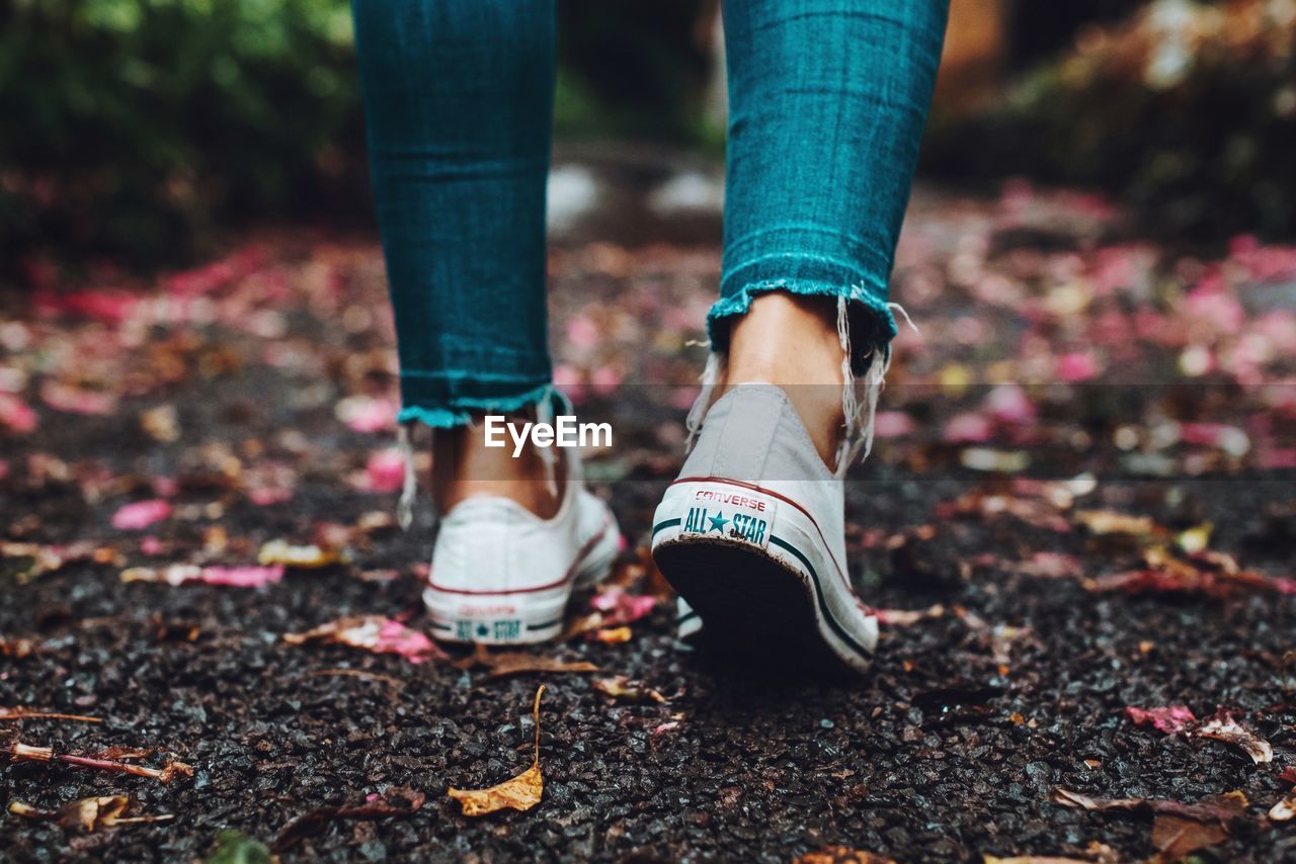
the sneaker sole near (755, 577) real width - 82 mm
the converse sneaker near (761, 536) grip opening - 99 mm
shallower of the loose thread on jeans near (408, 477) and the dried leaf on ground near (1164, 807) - the dried leaf on ground
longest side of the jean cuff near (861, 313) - 97 mm
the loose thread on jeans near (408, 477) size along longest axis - 71 mm
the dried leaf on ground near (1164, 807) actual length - 94 mm
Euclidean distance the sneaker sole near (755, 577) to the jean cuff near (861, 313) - 153 mm
